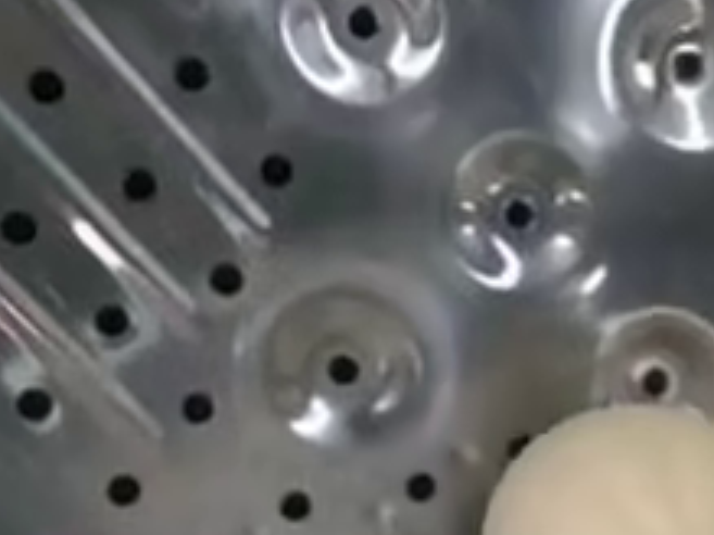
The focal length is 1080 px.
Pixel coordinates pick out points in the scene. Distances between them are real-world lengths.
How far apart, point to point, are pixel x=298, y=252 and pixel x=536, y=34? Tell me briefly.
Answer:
Around 2.8 inches, point to point.
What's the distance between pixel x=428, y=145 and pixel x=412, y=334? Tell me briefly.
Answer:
It's about 1.6 inches.
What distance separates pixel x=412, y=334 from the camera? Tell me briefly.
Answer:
9.5 inches from the camera.
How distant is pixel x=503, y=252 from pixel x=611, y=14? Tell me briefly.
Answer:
About 2.3 inches.
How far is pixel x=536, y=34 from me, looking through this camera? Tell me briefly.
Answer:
Pixel x=536, y=34 sits about 9.4 inches away.
